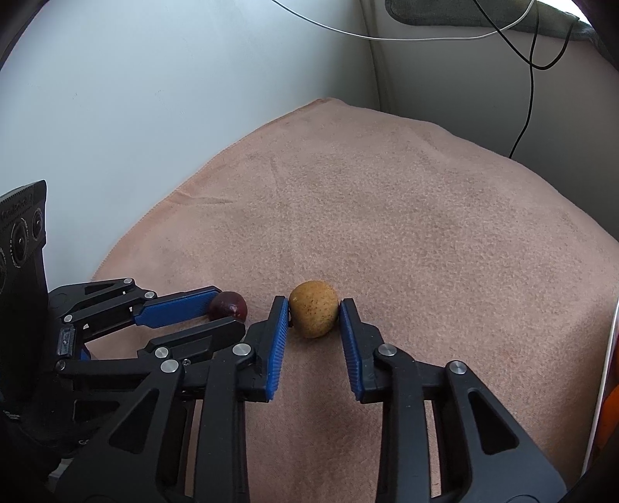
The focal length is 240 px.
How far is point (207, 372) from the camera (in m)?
0.063
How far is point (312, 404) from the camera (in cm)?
9.9
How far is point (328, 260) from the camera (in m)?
0.147
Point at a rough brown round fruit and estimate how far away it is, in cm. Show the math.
Location: (312, 303)
Opposite edges: (309, 280), (320, 336)
Size in pixels = sqrt((320 - 309)^2 + (336 - 280)^2) = 57 px
True size: about 2.9 cm
Distance from the camera = focal length * true size / size in pixels = 240 * 2.9 / 57 = 12.2 cm
